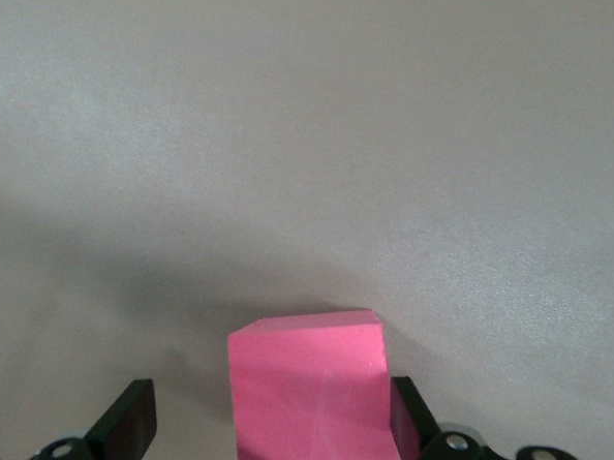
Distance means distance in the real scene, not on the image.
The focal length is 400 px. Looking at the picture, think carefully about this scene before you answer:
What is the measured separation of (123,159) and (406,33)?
175 millimetres

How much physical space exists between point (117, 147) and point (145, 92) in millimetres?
36

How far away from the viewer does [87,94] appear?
0.777ft

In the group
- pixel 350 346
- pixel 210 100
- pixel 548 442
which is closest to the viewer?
pixel 350 346

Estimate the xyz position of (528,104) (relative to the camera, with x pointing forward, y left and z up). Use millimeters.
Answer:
(211, -116, 65)

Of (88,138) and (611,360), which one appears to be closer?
(611,360)

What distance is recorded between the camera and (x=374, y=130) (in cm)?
21.7

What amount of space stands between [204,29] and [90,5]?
76 mm

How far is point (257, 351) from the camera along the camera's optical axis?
151mm

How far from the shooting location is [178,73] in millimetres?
232

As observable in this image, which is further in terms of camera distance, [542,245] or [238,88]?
[238,88]

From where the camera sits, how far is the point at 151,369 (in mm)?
213

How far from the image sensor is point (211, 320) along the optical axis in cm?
21.3

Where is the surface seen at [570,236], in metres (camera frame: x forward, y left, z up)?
(0.201, -0.132, -0.003)

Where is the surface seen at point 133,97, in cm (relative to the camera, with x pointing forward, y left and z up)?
(23.3, 10.2, 7.8)

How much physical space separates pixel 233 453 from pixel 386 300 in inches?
4.43

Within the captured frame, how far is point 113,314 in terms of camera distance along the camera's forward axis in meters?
0.219

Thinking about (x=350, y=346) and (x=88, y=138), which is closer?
(x=350, y=346)

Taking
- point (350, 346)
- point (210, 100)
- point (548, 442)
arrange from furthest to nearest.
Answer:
point (210, 100)
point (548, 442)
point (350, 346)

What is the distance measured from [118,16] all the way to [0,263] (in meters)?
0.163

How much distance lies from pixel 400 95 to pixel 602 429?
0.192 metres

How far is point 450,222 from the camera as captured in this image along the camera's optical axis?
208 millimetres

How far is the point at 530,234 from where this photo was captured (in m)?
0.203
